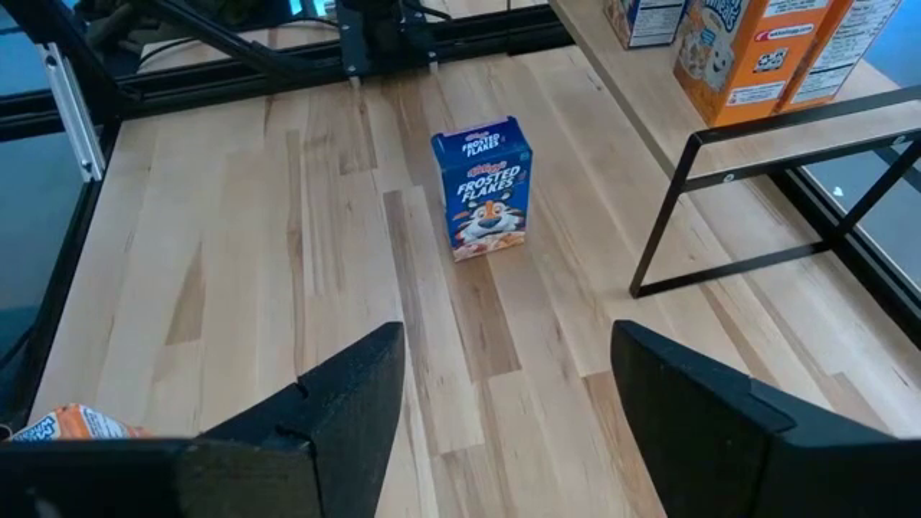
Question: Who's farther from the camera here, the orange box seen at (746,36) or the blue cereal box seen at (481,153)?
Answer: the blue cereal box

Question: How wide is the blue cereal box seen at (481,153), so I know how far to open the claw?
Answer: 73 mm

